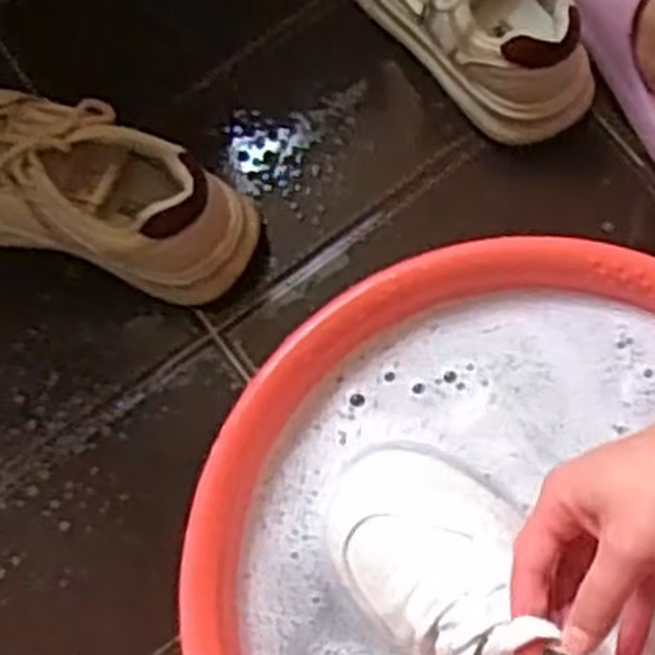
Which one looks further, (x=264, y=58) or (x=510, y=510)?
(x=264, y=58)

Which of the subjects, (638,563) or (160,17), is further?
(160,17)

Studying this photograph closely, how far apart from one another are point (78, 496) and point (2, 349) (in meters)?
0.11

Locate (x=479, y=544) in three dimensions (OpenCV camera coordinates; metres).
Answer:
(0.077, 0.110, 0.528)

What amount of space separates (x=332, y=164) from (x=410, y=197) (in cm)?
6.2

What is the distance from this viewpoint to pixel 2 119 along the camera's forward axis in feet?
2.22

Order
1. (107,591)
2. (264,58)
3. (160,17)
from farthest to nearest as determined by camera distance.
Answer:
(160,17), (264,58), (107,591)

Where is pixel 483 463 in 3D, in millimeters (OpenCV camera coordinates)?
(87, 75, 575)

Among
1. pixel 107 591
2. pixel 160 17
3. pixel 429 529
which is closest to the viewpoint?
pixel 429 529

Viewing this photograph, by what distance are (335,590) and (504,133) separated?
1.062ft

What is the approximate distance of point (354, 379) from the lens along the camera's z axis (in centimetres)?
59.6

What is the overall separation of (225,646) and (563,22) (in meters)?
0.41

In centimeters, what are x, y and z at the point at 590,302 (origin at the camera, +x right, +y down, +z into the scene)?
(15.0, -1.4, 58.3)

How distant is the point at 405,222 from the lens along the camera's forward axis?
0.72 m

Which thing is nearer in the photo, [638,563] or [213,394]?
[638,563]

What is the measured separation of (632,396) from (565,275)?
0.08 m

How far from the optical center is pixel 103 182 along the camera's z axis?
0.67m

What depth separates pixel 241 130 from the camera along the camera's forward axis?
746mm

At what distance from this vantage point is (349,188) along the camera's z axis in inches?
28.68

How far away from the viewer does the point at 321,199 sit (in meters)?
0.72

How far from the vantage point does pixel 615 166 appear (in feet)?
2.32

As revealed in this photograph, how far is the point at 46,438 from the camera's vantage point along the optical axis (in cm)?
69.5

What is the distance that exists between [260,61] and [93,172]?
0.524 feet
